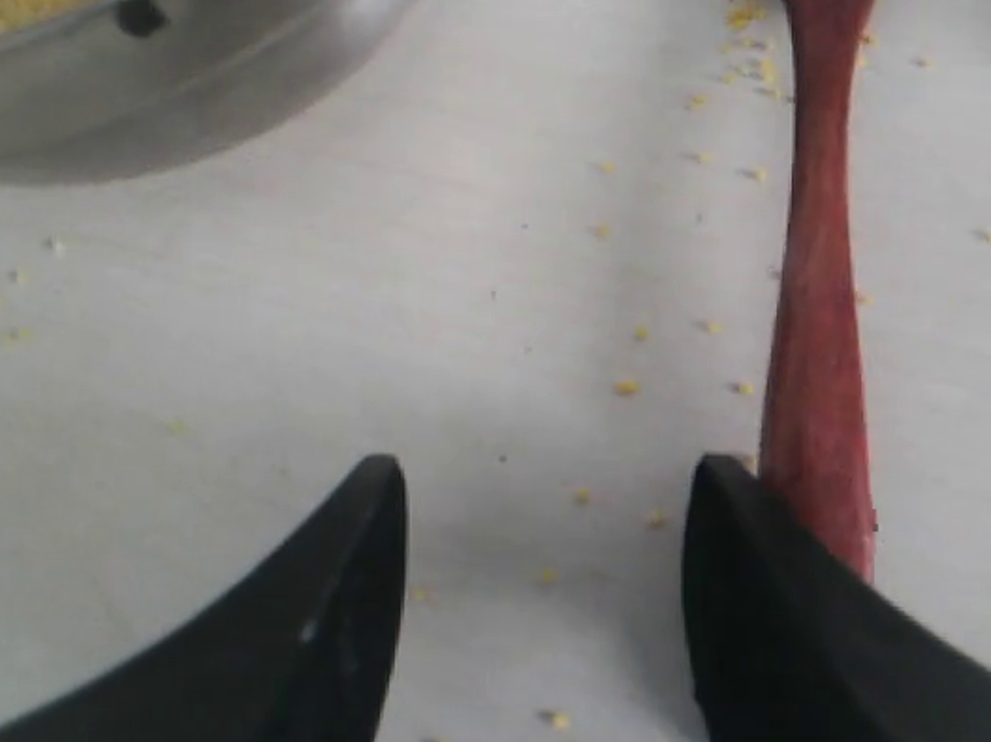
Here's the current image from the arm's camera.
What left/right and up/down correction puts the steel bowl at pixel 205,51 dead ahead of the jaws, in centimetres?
left by 4.0 cm, then up by 5.8 cm

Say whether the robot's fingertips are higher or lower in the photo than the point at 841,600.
higher

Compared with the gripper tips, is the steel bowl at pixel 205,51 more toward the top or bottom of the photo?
top

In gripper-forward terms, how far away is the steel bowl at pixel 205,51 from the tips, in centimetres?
about 1.0 cm

